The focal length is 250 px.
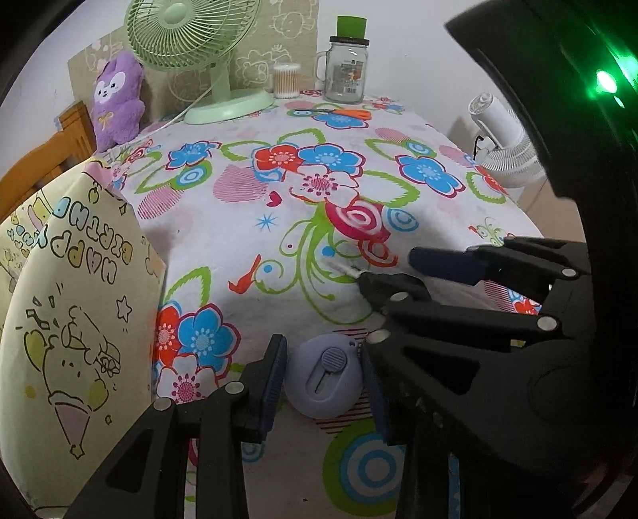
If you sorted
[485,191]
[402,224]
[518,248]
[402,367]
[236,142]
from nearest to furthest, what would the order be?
[402,367] → [518,248] → [402,224] → [485,191] → [236,142]

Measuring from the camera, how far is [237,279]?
0.149 metres

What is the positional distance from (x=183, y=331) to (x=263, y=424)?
0.292ft

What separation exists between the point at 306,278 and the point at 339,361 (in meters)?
0.059

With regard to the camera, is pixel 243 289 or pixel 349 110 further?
pixel 349 110

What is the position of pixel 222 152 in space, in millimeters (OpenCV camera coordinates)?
(-117, -150, 246)

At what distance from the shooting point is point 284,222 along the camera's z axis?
17.8cm

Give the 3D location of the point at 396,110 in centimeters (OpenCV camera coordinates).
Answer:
(14.5, -32.4, 37.6)

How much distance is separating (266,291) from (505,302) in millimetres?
173

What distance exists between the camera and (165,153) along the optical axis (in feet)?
0.845

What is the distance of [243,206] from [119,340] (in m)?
0.141

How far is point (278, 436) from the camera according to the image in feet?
0.328

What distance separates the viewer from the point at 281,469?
0.090 m

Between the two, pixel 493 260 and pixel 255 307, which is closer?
pixel 493 260

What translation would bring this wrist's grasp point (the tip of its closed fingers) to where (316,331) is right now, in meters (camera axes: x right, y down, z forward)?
(-0.003, -0.006, 0.002)

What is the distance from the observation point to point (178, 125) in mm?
325

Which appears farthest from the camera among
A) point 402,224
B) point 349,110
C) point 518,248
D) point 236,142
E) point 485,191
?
point 349,110

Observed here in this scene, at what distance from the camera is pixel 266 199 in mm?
193

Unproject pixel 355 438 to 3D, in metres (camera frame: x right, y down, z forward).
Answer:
(0.016, 0.078, 0.101)

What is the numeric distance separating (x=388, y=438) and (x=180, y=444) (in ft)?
0.223

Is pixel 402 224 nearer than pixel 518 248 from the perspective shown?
No

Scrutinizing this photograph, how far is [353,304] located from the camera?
143 mm

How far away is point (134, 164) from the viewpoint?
0.813 ft

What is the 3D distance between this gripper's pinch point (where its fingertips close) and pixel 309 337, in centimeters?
0.7

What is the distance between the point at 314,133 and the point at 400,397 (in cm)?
31.1

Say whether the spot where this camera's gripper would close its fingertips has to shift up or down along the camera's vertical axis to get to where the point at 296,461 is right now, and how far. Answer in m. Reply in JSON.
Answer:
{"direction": "down", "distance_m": 0.052}

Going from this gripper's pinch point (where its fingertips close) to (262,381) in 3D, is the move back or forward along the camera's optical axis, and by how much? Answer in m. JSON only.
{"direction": "back", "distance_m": 0.049}
